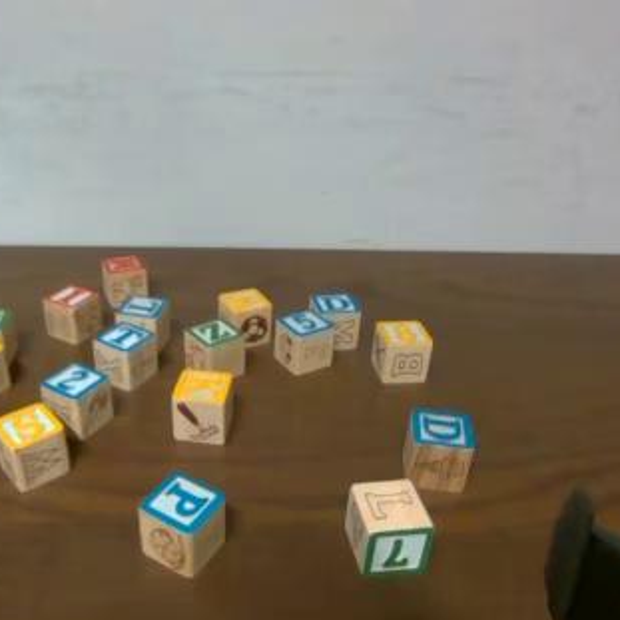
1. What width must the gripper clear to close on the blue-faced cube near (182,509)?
roughly 4.2 centimetres
